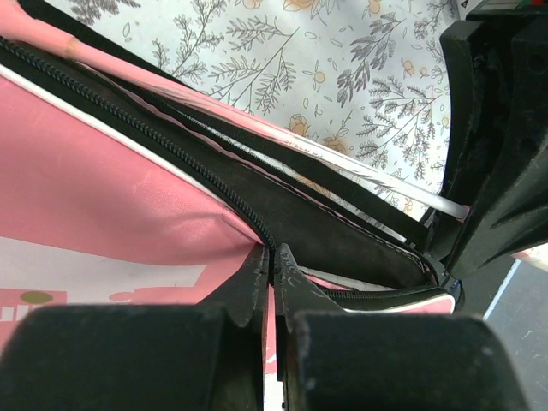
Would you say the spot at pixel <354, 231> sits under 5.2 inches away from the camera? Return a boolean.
False
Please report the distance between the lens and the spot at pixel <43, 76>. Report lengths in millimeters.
Roughly 144 millimeters from the viewpoint.
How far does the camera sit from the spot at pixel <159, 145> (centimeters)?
Somewhere near 15.4 centimeters.
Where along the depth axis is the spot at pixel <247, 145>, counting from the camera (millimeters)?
Close to 253 millimeters.
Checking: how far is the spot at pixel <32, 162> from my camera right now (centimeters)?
Its depth is about 15.1 centimeters.
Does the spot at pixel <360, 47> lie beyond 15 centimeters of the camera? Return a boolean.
True
